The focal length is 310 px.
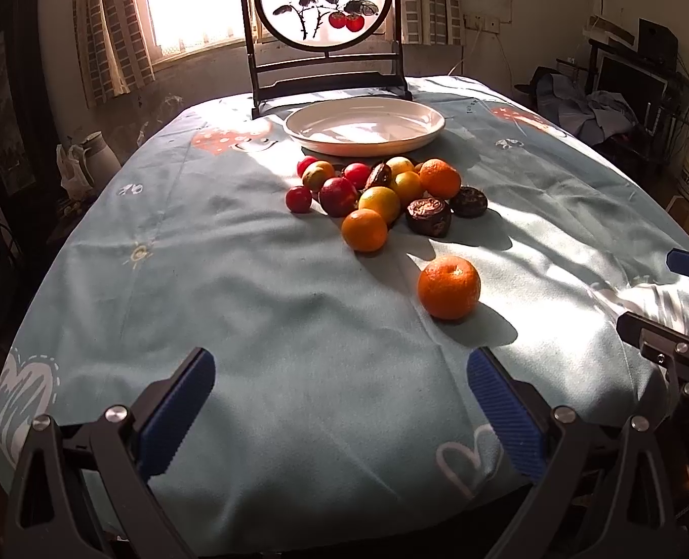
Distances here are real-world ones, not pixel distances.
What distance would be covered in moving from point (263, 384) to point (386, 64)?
1380 mm

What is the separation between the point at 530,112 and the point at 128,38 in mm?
1427

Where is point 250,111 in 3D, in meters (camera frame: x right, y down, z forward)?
(-0.222, -0.396, 0.634)

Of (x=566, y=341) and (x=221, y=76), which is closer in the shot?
(x=566, y=341)

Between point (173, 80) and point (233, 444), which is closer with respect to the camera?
point (233, 444)

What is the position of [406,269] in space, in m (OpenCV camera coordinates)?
(0.051, -0.008, 0.255)

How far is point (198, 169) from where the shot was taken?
0.41 metres

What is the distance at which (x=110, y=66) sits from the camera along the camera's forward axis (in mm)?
699

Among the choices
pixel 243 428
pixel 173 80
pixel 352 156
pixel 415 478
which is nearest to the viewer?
pixel 415 478

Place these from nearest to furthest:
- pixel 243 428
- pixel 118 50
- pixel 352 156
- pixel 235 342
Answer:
pixel 243 428 → pixel 235 342 → pixel 352 156 → pixel 118 50

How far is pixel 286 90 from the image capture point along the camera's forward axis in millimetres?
610

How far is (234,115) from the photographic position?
61.4 centimetres

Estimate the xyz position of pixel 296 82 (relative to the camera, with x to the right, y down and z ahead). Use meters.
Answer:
(-0.110, -0.450, 0.603)

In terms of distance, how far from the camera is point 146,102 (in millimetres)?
1002

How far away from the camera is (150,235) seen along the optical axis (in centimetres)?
31.1

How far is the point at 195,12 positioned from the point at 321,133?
1090 millimetres

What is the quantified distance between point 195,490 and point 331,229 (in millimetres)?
248

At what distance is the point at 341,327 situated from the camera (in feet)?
0.71

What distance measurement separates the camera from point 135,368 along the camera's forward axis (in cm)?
19.5

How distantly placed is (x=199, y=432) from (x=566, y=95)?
1.54m

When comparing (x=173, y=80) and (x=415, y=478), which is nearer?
(x=415, y=478)

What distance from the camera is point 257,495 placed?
0.424 ft

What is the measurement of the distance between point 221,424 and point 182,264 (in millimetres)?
176
